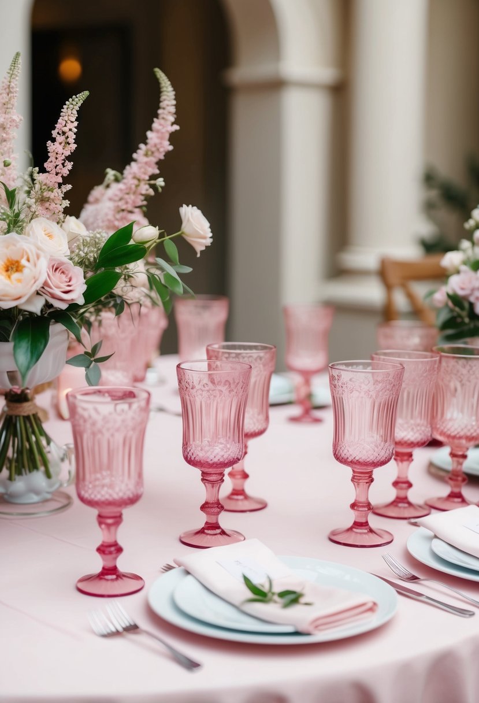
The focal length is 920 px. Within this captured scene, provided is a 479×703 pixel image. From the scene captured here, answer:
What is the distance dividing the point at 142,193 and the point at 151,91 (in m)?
4.77

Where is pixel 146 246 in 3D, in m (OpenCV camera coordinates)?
(-0.13, -0.15, 1.31)

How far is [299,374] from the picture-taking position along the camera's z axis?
6.98ft

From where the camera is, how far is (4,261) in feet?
3.91

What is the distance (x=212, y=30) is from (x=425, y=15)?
64.4 inches

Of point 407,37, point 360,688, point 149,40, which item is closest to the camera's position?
point 360,688

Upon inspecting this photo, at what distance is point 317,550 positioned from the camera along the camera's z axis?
1.19 meters

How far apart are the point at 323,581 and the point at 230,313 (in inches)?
164

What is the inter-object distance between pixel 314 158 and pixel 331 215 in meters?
0.35

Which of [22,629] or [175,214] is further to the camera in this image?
[175,214]

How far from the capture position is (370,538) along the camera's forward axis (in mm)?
1212

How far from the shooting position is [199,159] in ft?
19.5

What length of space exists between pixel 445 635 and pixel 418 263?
2427 millimetres

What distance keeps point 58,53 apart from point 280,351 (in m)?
2.63

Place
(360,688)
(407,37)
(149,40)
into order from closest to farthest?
(360,688)
(407,37)
(149,40)

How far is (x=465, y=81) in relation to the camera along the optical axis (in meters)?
5.64

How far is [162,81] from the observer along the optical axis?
1.36 m

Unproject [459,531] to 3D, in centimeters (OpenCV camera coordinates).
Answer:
(28, 23, 115)

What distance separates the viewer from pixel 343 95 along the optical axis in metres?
4.87

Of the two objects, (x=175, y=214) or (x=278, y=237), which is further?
(x=175, y=214)

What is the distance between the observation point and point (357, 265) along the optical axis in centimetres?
469

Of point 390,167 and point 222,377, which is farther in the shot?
point 390,167

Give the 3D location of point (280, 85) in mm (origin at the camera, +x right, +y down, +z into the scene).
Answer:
(206, -1337, 4602)
